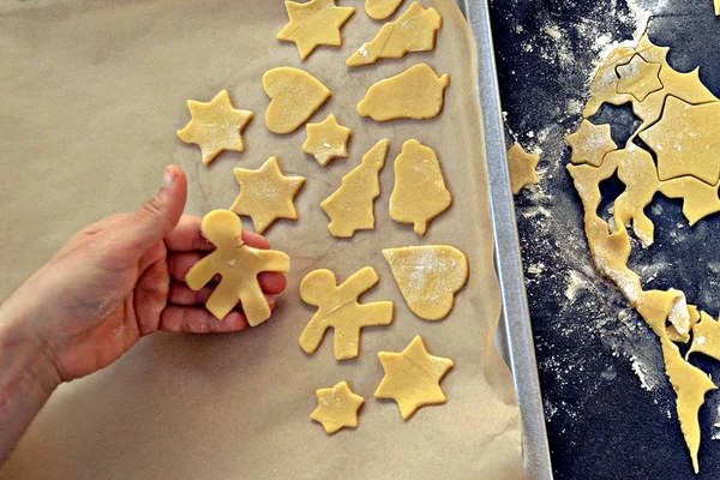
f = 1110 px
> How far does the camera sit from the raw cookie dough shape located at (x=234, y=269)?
79.8 cm
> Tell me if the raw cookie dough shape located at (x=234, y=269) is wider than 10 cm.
No
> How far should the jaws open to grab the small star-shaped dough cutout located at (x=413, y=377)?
5.4 cm
